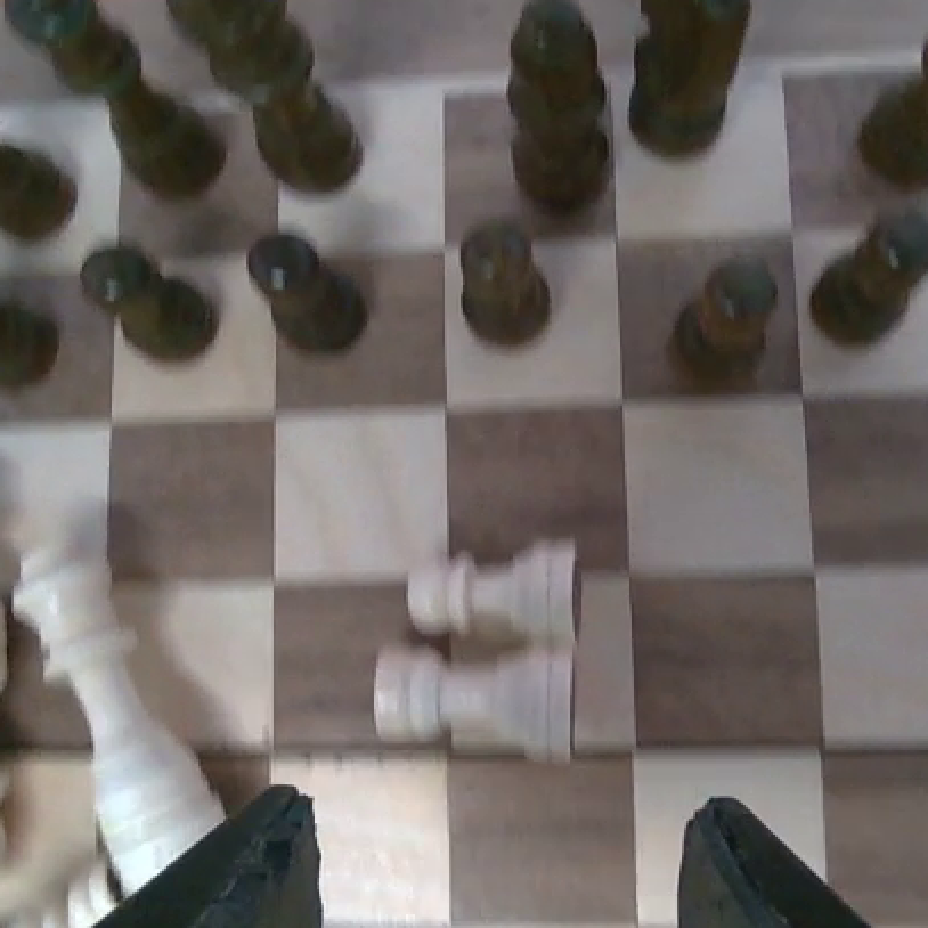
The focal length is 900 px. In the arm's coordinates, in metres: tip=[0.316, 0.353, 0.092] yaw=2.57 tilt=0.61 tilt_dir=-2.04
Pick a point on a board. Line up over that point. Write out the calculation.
Board: at (865, 598)
Where the gripper would land: (536, 762)
Error right in the picture ~ 0.055 m
Error up in the picture ~ 0.026 m
Picture right, in the arm's axes = (cos(yaw), sin(yaw)) = (cos(2.57), sin(2.57)) = (-0.841, 0.541)
Picture up, in the arm's axes = (-sin(yaw), cos(yaw)) = (-0.541, -0.841)
Move = error right * picture right + error up * picture up = 0.055 * (-0.841, 0.541) + 0.026 * (-0.541, -0.841) = (-0.060, 0.008) m
Goal = tip + move = (0.316, 0.353) + (-0.060, 0.008) = (0.256, 0.361) m
Distance to move = sqrt((-0.060)**2 + 0.008**2) = 0.061 m
Lined up before the move (within 0.02 m)? 0.061 >= 0.02, so no
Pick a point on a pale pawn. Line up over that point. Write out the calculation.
Pale pawn: at (525, 600)
Where the gripper would land: (536, 762)
Error right in the picture ~ 0.000 m
Error up in the picture ~ 0.026 m
Picture right, in the arm's axes = (cos(yaw), sin(yaw)) = (cos(2.57), sin(2.57)) = (-0.841, 0.541)
Picture up, in the arm's axes = (-sin(yaw), cos(yaw)) = (-0.541, -0.841)
Move = error right * picture right + error up * picture up = 0.000 * (-0.841, 0.541) + 0.026 * (-0.541, -0.841) = (-0.014, -0.022) m
Goal = tip + move = (0.316, 0.353) + (-0.014, -0.022) = (0.302, 0.331) m
Distance to move = sqrt((-0.014)**2 + (-0.022)**2) = 0.026 m
Lined up before the move (within 0.02 m)? 0.026 >= 0.02, so no
